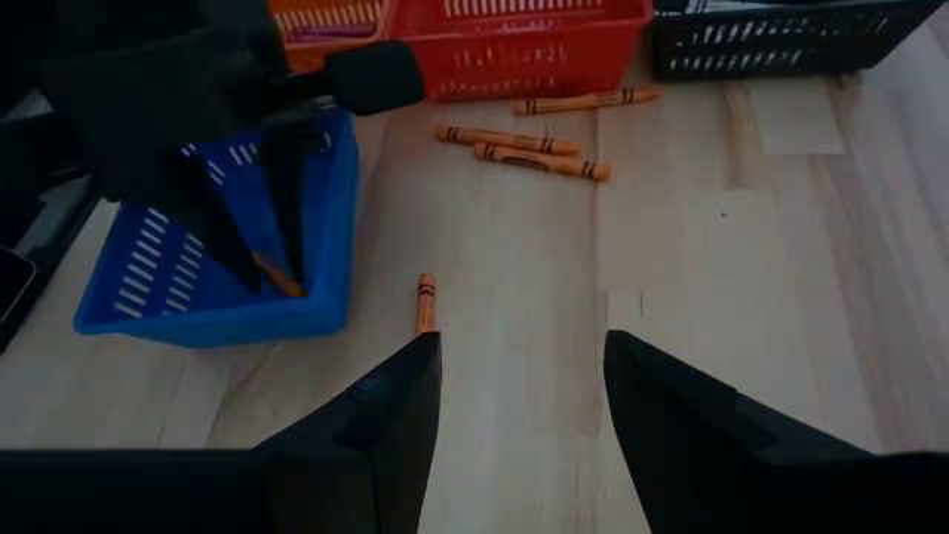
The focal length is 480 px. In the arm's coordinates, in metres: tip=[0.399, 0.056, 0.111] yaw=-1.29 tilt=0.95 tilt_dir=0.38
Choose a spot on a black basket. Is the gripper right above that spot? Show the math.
Black basket: at (798, 39)
Going straight down, the gripper lands at: (540, 459)
Gap right in the picture ≈ 0.158 m
Gap up in the picture ≈ 0.210 m
Picture right, in the arm's axes = (cos(yaw), sin(yaw)) = (cos(-1.29), sin(-1.29)) = (0.277, -0.961)
Picture up, in the arm's axes = (-sin(yaw), cos(yaw)) = (0.961, 0.277)
Move = gap right × picture right + gap up × picture up = 0.158 × (0.277, -0.961) + 0.210 × (0.961, 0.277) = (0.246, -0.094) m
New position = tip + move = (0.399, 0.056) + (0.246, -0.094) = (0.645, -0.038) m
Length of the move = √(0.246² + (-0.094)²) = 0.263 m
Lined up (within 0.02 m)? 0.263 ≥ 0.02, so no
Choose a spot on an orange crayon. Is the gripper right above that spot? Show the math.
Orange crayon: at (466, 135)
Going straight down, the gripper lands at: (540, 459)
Gap right in the picture ≈ -0.034 m
Gap up in the picture ≈ 0.189 m
Picture right, in the arm's axes = (cos(yaw), sin(yaw)) = (cos(-1.29), sin(-1.29)) = (0.277, -0.961)
Picture up, in the arm's axes = (-sin(yaw), cos(yaw)) = (0.961, 0.277)
Move = gap right × picture right + gap up × picture up = -0.034 × (0.277, -0.961) + 0.189 × (0.961, 0.277) = (0.172, 0.085) m
New position = tip + move = (0.399, 0.056) + (0.172, 0.085) = (0.571, 0.141) m
Length of the move = √(0.172² + 0.085²) = 0.192 m
Lined up (within 0.02 m)? 0.192 ≥ 0.02, so no
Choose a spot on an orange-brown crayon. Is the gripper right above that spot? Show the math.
Orange-brown crayon: at (595, 171)
Going straight down, the gripper lands at: (540, 459)
Gap right in the picture ≈ 0.041 m
Gap up in the picture ≈ 0.152 m
Picture right, in the arm's axes = (cos(yaw), sin(yaw)) = (cos(-1.29), sin(-1.29)) = (0.277, -0.961)
Picture up, in the arm's axes = (-sin(yaw), cos(yaw)) = (0.961, 0.277)
Move = gap right × picture right + gap up × picture up = 0.041 × (0.277, -0.961) + 0.152 × (0.961, 0.277) = (0.157, 0.003) m
New position = tip + move = (0.399, 0.056) + (0.157, 0.003) = (0.556, 0.059) m
Length of the move = √(0.157² + 0.003²) = 0.157 m
Lined up (within 0.02 m)? 0.157 ≥ 0.02, so no
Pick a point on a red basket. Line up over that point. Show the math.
Red basket: at (498, 49)
Going straight down, the gripper lands at: (540, 459)
Gap right in the picture ≈ -0.009 m
Gap up in the picture ≈ 0.217 m
Picture right, in the arm's axes = (cos(yaw), sin(yaw)) = (cos(-1.29), sin(-1.29)) = (0.277, -0.961)
Picture up, in the arm's axes = (-sin(yaw), cos(yaw)) = (0.961, 0.277)
Move = gap right × picture right + gap up × picture up = -0.009 × (0.277, -0.961) + 0.217 × (0.961, 0.277) = (0.206, 0.069) m
New position = tip + move = (0.399, 0.056) + (0.206, 0.069) = (0.605, 0.125) m
Length of the move = √(0.206² + 0.069²) = 0.217 m
Lined up to begin with (within 0.02 m)? 0.217 ≥ 0.02, so no
